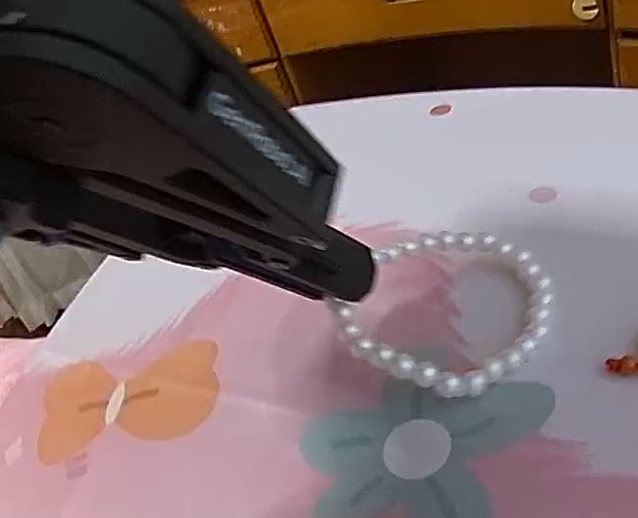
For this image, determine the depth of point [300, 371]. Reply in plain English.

About 0.214 metres from the camera.

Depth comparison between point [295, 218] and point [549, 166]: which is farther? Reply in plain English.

Looks like point [549, 166].

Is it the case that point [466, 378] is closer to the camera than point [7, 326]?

yes

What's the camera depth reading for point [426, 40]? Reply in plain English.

Around 0.834 metres.

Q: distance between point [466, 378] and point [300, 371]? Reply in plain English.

~0.064 metres

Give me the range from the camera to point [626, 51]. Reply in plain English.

Depth: 0.646 metres.

